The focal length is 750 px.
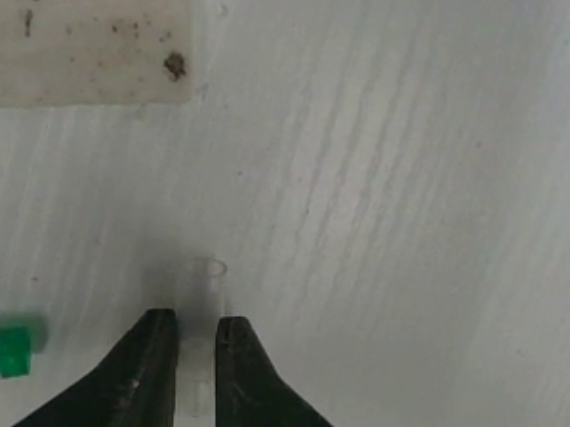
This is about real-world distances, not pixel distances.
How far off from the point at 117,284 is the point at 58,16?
0.171 feet

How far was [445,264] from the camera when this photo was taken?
15.7cm

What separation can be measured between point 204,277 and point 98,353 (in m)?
0.026

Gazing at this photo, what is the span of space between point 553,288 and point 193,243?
0.261 ft

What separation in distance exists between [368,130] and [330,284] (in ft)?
0.105

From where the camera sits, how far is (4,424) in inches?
5.71

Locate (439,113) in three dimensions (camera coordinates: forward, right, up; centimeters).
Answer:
(14.5, 2.9, 1.9)

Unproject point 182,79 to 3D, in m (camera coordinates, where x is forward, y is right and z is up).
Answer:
(0.121, -0.017, 0.022)

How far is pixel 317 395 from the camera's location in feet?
0.526

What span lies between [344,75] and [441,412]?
0.081 meters

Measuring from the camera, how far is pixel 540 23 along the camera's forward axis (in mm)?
144

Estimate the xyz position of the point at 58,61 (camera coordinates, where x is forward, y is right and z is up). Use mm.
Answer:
(116, -36, 24)

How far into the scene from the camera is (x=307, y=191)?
14.4 centimetres

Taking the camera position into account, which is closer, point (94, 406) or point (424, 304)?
point (94, 406)

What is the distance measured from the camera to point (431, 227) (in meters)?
0.153

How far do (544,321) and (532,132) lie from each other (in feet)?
0.143

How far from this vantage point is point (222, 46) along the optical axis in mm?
131

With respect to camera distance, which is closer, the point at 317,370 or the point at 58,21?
the point at 58,21

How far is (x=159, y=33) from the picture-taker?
4.66 inches

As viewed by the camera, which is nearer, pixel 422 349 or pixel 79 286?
pixel 79 286

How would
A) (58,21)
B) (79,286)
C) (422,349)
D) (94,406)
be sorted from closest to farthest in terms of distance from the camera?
(94,406), (58,21), (79,286), (422,349)

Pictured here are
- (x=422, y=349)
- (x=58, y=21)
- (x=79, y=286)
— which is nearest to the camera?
(x=58, y=21)

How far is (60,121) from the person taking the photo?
129 mm
